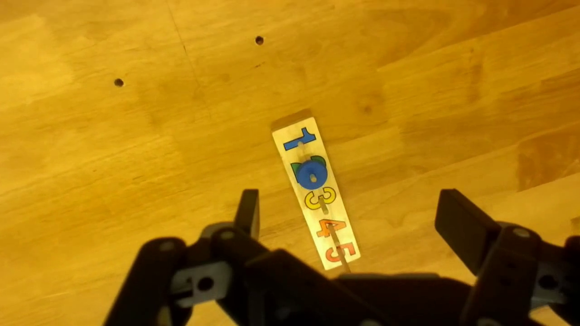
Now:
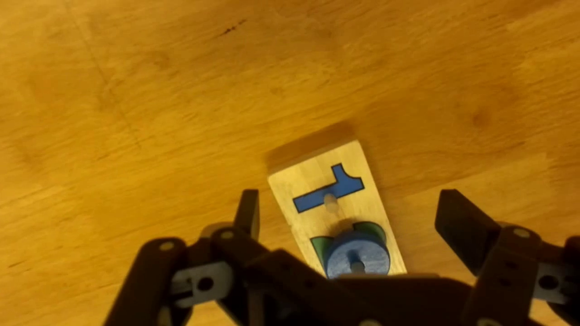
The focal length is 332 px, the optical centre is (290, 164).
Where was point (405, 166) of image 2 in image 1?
[335, 130]
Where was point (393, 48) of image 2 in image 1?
[329, 76]
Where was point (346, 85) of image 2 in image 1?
[308, 92]
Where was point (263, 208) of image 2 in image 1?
[267, 150]
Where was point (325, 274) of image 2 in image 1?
[297, 182]
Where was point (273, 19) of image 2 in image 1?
[277, 62]
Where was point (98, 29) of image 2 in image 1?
[198, 62]
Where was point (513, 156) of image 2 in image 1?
[383, 127]
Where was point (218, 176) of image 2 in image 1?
[247, 133]
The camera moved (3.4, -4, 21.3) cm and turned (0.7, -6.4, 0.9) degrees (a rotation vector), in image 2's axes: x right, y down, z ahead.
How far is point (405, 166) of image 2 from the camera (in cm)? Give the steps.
In image 1: (335, 130)
Lens distortion: small
With the camera's turn undone = (335, 130) rotated by (-0.7, 6.4, -0.9) degrees = (373, 132)
Disparity in y = 132 - 166 = -34 px
Pixels from centre = 132 - 164 = -32 px
Depth = (focal length * move down - pixels from centre * move ahead) / disparity = (332 * (-4) - (-32) * 21.3) / (-34) = (-1328 - (-681.6)) / (-34) = -646.4 / (-34) = 19.0 cm
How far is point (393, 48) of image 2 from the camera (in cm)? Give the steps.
In image 1: (329, 76)
Lens distortion: small
With the camera's turn undone = (329, 76) rotated by (-0.7, 6.4, -0.9) degrees = (366, 78)
Disparity in y = 78 - 48 = 30 px
Pixels from centre = 78 - 164 = -86 px
Depth = (focal length * move down - pixels from centre * move ahead) / disparity = (332 * (-4) - (-86) * 21.3) / 30 = (-1328 - (-1831.8)) / 30 = 503.8 / 30 = 16.8 cm
